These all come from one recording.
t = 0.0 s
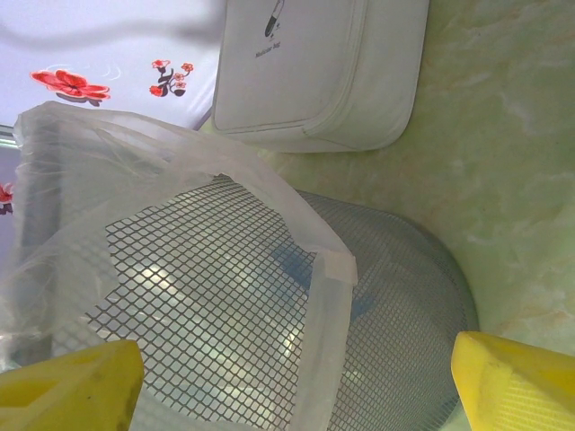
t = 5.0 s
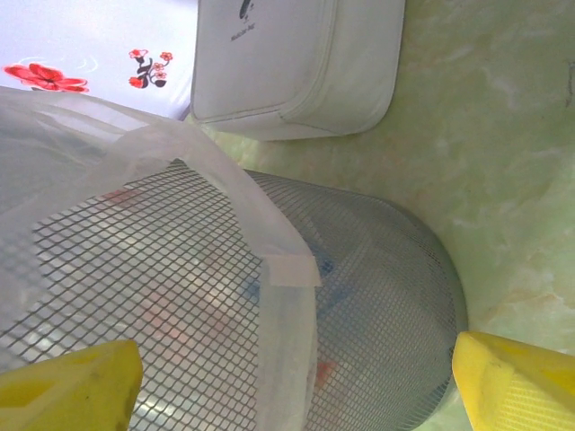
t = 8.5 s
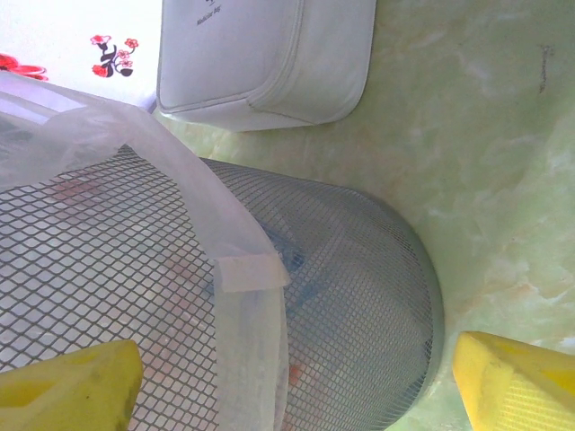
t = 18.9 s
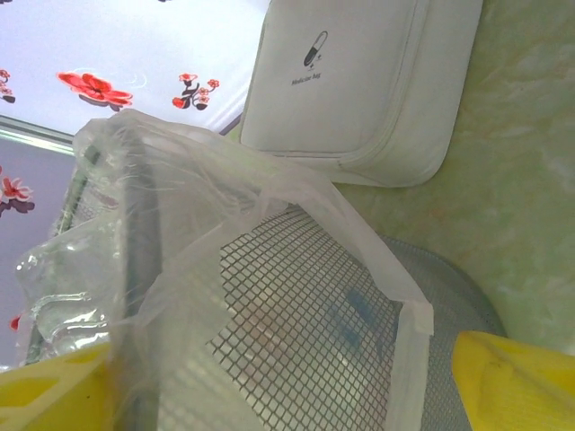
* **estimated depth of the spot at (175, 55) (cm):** 55.4
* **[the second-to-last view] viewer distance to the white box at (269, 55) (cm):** 26.1
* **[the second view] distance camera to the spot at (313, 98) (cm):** 27.6
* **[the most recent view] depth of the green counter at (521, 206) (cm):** 27.3
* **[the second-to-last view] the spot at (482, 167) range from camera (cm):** 23.2
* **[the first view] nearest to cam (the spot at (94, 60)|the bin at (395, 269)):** bin at (395, 269)
